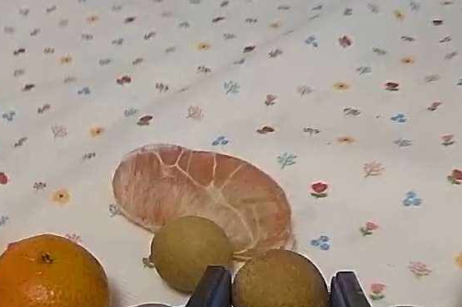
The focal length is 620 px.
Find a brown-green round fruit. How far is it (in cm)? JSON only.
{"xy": [191, 244], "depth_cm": 19.9}
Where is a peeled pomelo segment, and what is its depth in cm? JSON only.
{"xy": [159, 184], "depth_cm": 23.2}
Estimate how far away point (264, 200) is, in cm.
22.2
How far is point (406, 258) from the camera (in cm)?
21.9
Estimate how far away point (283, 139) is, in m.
0.275
